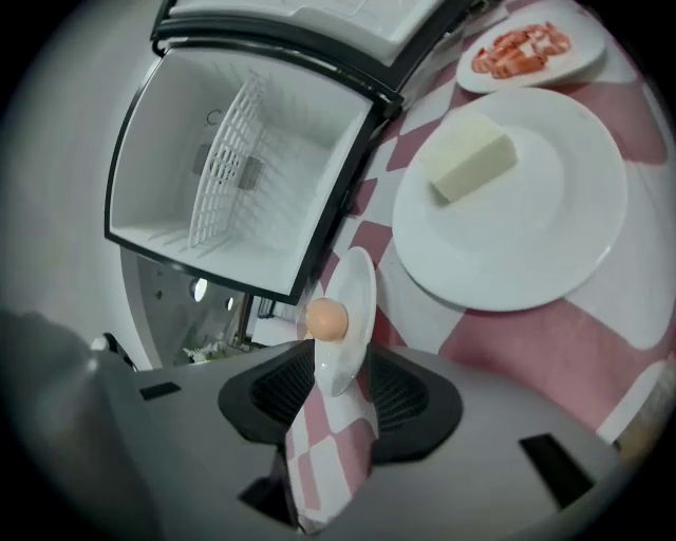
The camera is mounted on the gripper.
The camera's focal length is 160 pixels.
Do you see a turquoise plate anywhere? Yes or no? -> no
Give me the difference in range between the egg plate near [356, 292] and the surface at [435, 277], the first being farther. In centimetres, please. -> 6.4
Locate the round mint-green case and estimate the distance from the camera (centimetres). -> no round mint-green case in view
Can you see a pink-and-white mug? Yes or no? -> no
